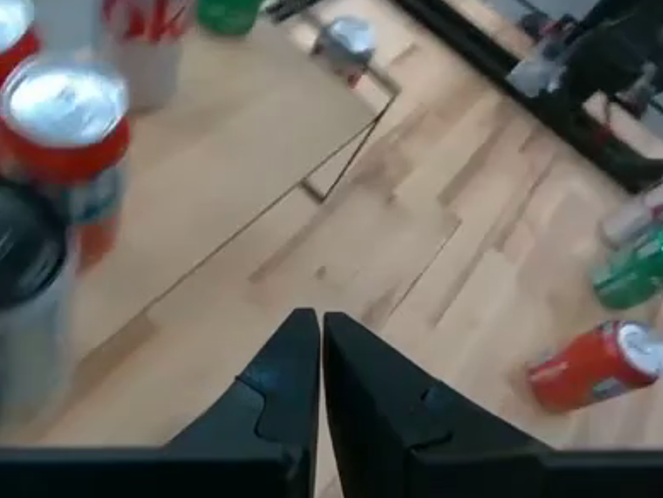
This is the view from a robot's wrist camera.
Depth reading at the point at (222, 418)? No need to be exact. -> Looks like 63 millimetres.
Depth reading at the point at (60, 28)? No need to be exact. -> Looks like 1645 millimetres.
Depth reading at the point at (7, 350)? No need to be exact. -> Looks like 182 millimetres.
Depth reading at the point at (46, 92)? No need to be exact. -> Looks like 240 millimetres.
